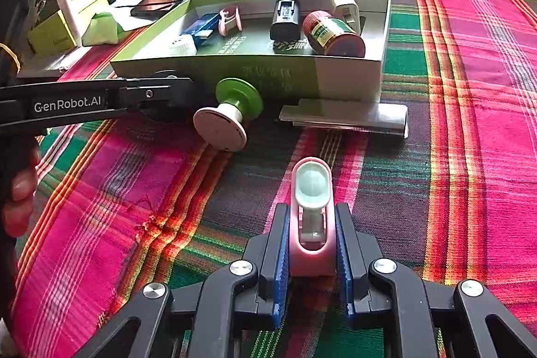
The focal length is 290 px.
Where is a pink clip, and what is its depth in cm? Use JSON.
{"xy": [314, 259], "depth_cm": 10.2}
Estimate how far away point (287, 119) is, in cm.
16.7
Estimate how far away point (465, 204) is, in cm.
12.2
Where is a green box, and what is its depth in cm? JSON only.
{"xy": [288, 68], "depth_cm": 16.9}
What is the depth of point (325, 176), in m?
0.118
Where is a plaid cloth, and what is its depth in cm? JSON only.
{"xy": [522, 182], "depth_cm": 12.2}
